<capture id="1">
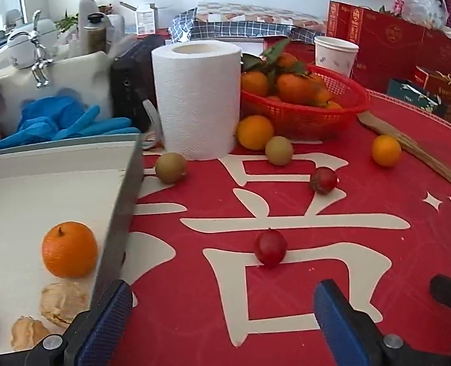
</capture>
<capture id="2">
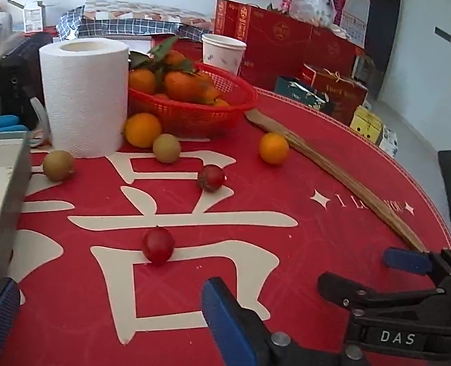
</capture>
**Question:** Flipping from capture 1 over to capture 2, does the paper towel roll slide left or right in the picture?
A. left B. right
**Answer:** A. left

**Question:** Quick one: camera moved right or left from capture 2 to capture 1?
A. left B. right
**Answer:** A. left

